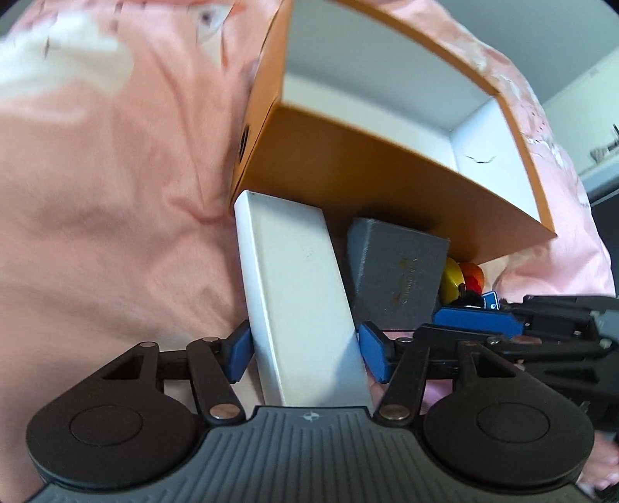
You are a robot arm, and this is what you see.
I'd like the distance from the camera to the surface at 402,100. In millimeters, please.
329 millimeters from the camera.
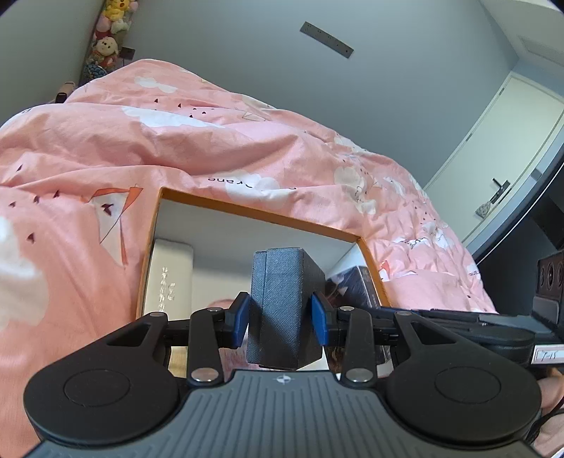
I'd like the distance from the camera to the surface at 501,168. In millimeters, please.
1641 millimeters from the camera.
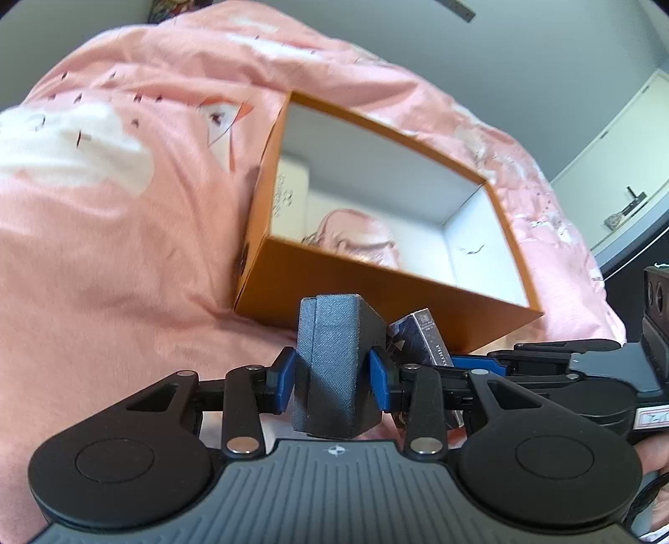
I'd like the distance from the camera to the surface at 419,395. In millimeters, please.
82 millimeters from the camera.
